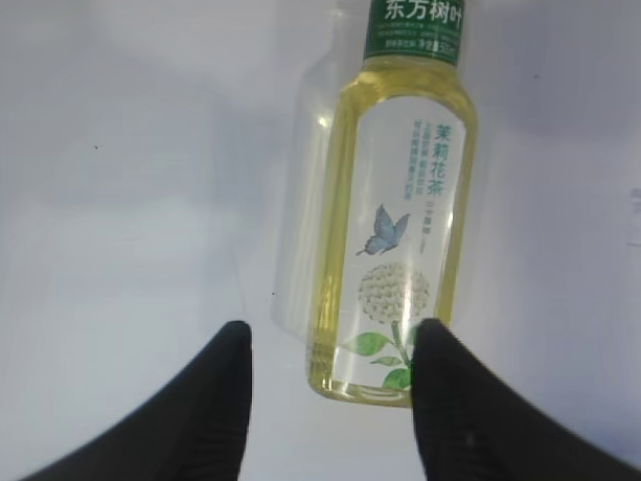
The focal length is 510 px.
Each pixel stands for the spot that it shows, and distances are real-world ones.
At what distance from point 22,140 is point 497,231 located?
0.24 metres

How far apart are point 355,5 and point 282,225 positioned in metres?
0.11

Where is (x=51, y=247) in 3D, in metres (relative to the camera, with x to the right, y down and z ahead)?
(-0.133, 0.003, 0.259)

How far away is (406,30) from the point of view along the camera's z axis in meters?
0.20

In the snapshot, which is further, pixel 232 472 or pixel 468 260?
pixel 468 260

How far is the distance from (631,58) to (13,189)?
0.32m

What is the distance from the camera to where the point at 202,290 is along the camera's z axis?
26.5 centimetres

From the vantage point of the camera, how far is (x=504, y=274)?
272 mm

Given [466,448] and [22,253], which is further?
[22,253]

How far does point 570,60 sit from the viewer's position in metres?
0.26

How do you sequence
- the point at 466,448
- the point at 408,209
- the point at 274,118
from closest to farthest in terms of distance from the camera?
1. the point at 466,448
2. the point at 408,209
3. the point at 274,118

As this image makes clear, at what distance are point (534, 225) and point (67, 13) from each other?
254 millimetres

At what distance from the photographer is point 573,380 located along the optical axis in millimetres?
284

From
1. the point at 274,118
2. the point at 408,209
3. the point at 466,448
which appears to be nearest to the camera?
the point at 466,448

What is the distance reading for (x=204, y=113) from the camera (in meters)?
0.25

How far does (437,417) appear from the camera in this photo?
100 millimetres

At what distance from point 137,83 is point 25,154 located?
0.211 feet

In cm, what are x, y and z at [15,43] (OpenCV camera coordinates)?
(-14.5, -9.4, 24.3)

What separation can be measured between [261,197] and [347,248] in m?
0.07

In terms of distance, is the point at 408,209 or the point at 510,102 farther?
the point at 510,102

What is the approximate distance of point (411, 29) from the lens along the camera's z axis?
0.671 feet

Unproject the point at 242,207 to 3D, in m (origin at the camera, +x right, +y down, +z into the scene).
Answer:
(-0.040, -0.017, 0.259)

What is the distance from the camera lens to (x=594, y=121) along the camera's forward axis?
263mm
